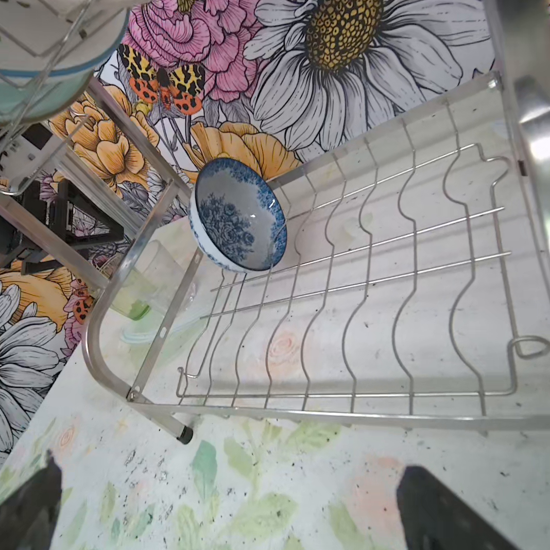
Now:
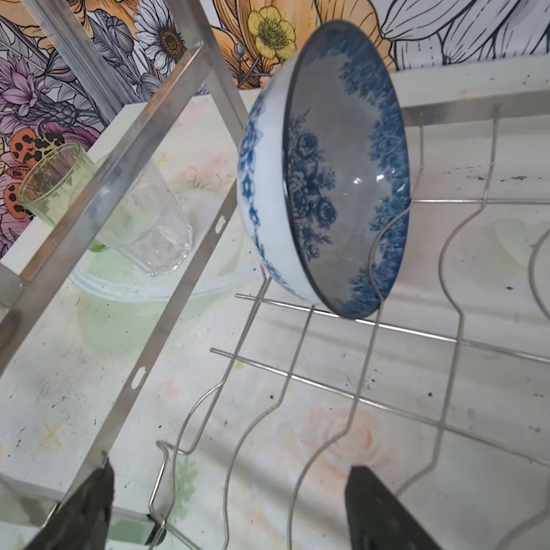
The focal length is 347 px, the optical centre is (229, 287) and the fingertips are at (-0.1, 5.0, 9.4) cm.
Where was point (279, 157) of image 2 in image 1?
[198, 216]
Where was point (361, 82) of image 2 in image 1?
[242, 176]
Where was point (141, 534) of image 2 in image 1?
[175, 429]
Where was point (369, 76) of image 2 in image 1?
[244, 173]
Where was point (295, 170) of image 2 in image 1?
[226, 221]
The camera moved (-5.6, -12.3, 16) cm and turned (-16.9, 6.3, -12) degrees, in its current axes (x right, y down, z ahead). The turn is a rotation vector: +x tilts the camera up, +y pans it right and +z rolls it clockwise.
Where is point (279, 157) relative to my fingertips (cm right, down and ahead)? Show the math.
In image 1: (198, 216)
Lens distortion: small
Without the rotation = (198, 216) rotated by (16.9, -6.3, 12) degrees = (182, 87)
Shift in x = 182 - 279 = -97 px
Pixels from centre = 182 - 229 = -47 px
Depth = (focal length * move right - pixels from centre * move ahead) / shift = (347 * (-5.6) - (-47) * 16) / (-97) = (-1943.2 - (-752)) / (-97) = -1191.2 / (-97) = 12.3 cm
Right of the camera: about 1.8 cm
Down from the camera: about -4.3 cm
From the fingertips = (right, down, depth) - fingertips = (1.8, -4.3, 12.3) - (-0.1, 5.0, 9.4) = (1.9, -9.3, 2.9) cm
If I closed now, would that point be between the fingertips? no
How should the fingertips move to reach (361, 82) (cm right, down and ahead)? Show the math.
In image 1: (242, 176)
Lens distortion: small
Without the rotation = (242, 176) rotated by (16.9, -6.3, 12) degrees = (241, 50)
Shift in x = 241 - 361 = -120 px
Pixels from centre = 241 - 229 = 12 px
Depth = (focal length * move right - pixels from centre * move ahead) / shift = (347 * (-5.6) - 12 * 16) / (-120) = (-1943.2 - 192) / (-120) = -2135.2 / (-120) = 17.8 cm
Right of the camera: about 6.8 cm
Down from the camera: about -9.9 cm
From the fingertips = (right, down, depth) - fingertips = (6.8, -9.9, 17.8) - (-0.1, 5.0, 9.4) = (6.9, -14.9, 8.4) cm
If I closed now, would that point be between the fingertips? no
